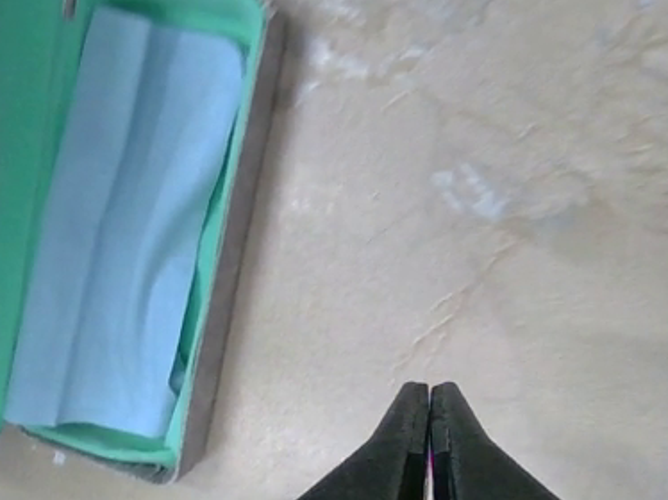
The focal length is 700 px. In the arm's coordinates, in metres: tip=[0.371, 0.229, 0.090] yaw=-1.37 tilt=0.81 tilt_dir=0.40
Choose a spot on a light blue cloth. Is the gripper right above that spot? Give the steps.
Light blue cloth: pixel (156, 104)
Going straight down, the gripper lands at: (479, 348)
Offset right in the image ≈ -0.101 m
Offset up in the image ≈ 0.078 m
Image right, in the arm's axes = (cos(yaw), sin(yaw)) = (cos(-1.37), sin(-1.37)) = (0.199, -0.980)
Image up, in the arm's axes = (-sin(yaw), cos(yaw)) = (0.980, 0.199)
Move = offset right × image right + offset up × image up = -0.101 × (0.199, -0.980) + 0.078 × (0.980, 0.199) = (0.056, 0.115) m
Goal = tip + move = (0.371, 0.229) + (0.056, 0.115) = (0.427, 0.344) m
Length of the move = √(0.056² + 0.115²) = 0.128 m
Lined up (within 0.02 m)? 0.128 ≥ 0.02, so no
